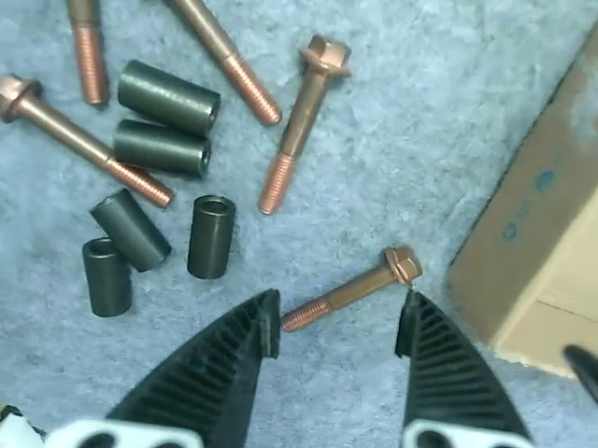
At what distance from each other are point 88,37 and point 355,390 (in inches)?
8.23

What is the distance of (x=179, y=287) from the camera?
0.206 m

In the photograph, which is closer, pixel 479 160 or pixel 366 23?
pixel 366 23

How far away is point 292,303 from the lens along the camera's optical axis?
20.9 cm

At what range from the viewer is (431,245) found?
0.193 metres

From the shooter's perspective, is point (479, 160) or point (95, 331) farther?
point (95, 331)

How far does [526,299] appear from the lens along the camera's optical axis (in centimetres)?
14.4

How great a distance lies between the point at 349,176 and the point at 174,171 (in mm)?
72

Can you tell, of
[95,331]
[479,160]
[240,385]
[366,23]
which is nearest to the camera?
[240,385]

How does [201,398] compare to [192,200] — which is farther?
[192,200]

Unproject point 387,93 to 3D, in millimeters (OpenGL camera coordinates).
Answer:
(30, 51, -164)

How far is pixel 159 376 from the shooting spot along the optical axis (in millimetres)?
88

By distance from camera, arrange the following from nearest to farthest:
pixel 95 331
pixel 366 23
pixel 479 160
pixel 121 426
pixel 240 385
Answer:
pixel 121 426, pixel 240 385, pixel 366 23, pixel 479 160, pixel 95 331

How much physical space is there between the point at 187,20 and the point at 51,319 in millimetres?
164

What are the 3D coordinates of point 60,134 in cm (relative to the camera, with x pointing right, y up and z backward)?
(-9.7, 3.5, -16.4)

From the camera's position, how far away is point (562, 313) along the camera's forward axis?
7.91 inches

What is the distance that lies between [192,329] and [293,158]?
10.8cm

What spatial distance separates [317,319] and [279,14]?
139mm

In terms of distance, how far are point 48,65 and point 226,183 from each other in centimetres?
8.0

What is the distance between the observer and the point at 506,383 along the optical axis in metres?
0.232

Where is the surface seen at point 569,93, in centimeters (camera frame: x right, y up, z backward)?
(9.6, 4.8, -15.6)

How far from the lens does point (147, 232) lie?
0.598 feet

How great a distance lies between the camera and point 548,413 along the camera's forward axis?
24.2 centimetres
